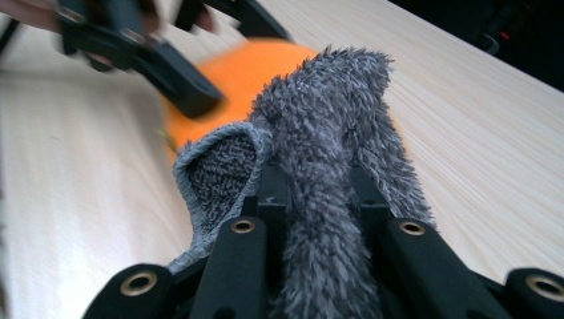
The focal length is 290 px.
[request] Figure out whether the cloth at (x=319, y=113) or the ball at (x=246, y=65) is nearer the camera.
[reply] The cloth
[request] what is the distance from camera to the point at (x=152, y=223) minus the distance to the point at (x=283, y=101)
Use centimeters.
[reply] Approx. 8.0 cm
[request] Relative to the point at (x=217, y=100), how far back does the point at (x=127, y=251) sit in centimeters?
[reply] Approx. 4.4 cm
